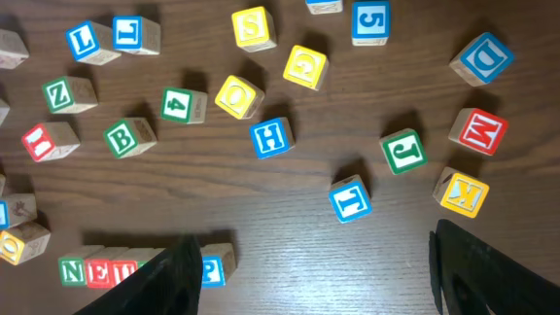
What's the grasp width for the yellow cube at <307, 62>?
About 1.4 in.
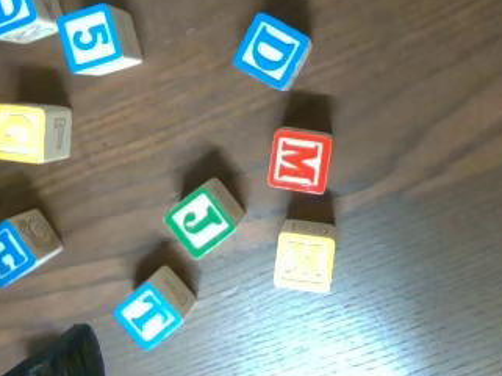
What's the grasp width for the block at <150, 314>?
About 1.6 in.
